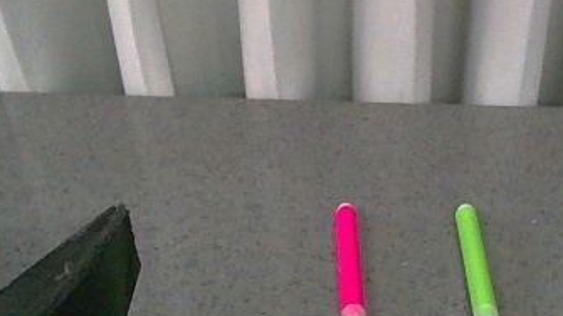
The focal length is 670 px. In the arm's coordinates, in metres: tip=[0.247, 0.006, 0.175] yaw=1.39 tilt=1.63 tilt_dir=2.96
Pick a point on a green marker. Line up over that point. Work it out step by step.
Green marker: pixel (479, 281)
Going straight down, the gripper lands: below the picture
Offset right in the picture ≈ 0.073 m
Offset up in the picture ≈ 0.247 m
Picture right, in the arm's axes = (cos(yaw), sin(yaw)) = (cos(1.39), sin(1.39)) = (0.180, 0.984)
Picture up, in the arm's axes = (-sin(yaw), cos(yaw)) = (-0.984, 0.180)
Move = offset right × picture right + offset up × picture up = 0.073 × (0.180, 0.984) + 0.247 × (-0.984, 0.180) = (-0.230, 0.116) m
Goal = tip + move = (0.247, 0.006) + (-0.230, 0.116) = (0.017, 0.122) m
Length of the move = √((-0.230)² + 0.116²) = 0.258 m
Lined up before moving (within 0.02 m)? 0.258 ≥ 0.02, so no
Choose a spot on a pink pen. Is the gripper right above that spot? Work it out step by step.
Pink pen: pixel (352, 296)
Going straight down, the gripper lands: below the picture
Offset right in the picture ≈ -0.010 m
Offset up in the picture ≈ 0.235 m
Picture right, in the arm's axes = (cos(yaw), sin(yaw)) = (cos(1.39), sin(1.39)) = (0.180, 0.984)
Picture up, in the arm's axes = (-sin(yaw), cos(yaw)) = (-0.984, 0.180)
Move = offset right × picture right + offset up × picture up = -0.010 × (0.180, 0.984) + 0.235 × (-0.984, 0.180) = (-0.233, 0.032) m
Goal = tip + move = (0.247, 0.006) + (-0.233, 0.032) = (0.014, 0.038) m
Length of the move = √((-0.233)² + 0.032²) = 0.235 m
Lined up (within 0.02 m)? 0.235 ≥ 0.02, so no
